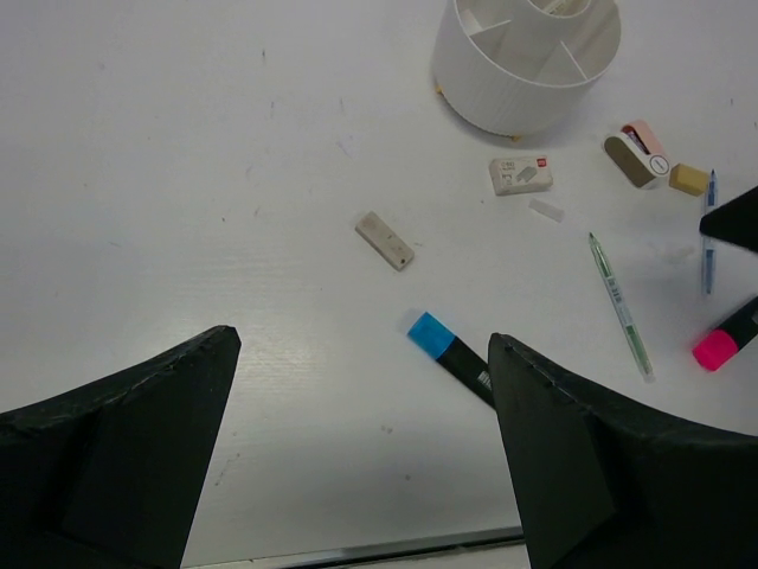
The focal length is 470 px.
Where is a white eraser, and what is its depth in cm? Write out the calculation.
Pixel: (522, 174)
Edge pixels: (492, 178), (549, 171)
Apparent span = sqrt((549 - 492)^2 + (178 - 171)^2) = 57 px
Real span: about 5.6 cm
Depth = focal length * real span / apparent span = 470 * 5.6 / 57 = 46.2 cm
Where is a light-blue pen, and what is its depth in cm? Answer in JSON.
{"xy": [712, 196], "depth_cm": 47.2}
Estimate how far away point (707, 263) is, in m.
0.454
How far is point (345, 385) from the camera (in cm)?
37.7
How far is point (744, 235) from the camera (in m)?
0.274
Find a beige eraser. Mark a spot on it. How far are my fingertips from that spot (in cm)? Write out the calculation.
Where the fingertips would meet: pixel (360, 341), depth: about 14.9 cm
Beige eraser: pixel (691, 180), depth: about 46.3 cm
Ahead = object depth - fingertip depth = 46.3 - 14.9 = 31.4 cm
Right of the fingertips: about 32.0 cm
Down from the fingertips: about -12.5 cm
Straight-line distance = sqrt(ahead^2 + right^2 + down^2) = sqrt(31.4^2 + 32.0^2 + (-12.5)^2) = 46.5 cm
